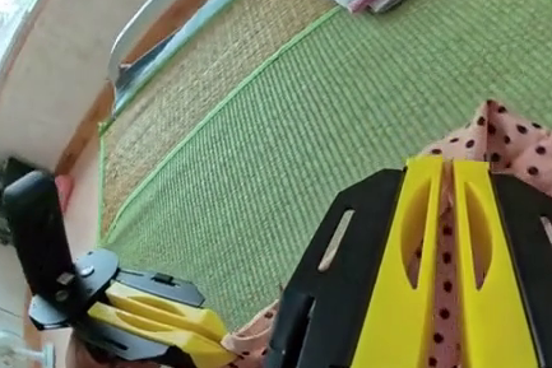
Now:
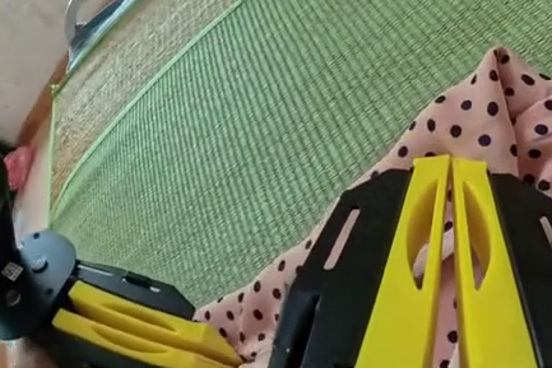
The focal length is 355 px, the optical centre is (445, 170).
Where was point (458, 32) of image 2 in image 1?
[466, 84]
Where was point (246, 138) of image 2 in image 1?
[288, 178]
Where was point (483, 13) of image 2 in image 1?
[488, 66]
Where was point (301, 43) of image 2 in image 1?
[333, 96]
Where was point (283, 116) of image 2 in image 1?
[320, 160]
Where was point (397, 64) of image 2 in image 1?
[415, 113]
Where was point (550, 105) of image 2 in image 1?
[539, 150]
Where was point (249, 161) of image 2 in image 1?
[291, 199]
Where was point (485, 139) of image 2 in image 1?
hidden
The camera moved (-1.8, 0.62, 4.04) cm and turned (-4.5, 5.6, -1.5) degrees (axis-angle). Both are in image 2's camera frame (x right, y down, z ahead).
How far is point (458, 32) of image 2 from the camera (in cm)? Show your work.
Same point in image 1: (466, 84)
Lens distortion: too large to triangulate
Depth ≈ 25.8 cm
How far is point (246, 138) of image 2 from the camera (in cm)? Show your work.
Same point in image 1: (288, 178)
Lens distortion: too large to triangulate
Depth ≈ 27.9 cm
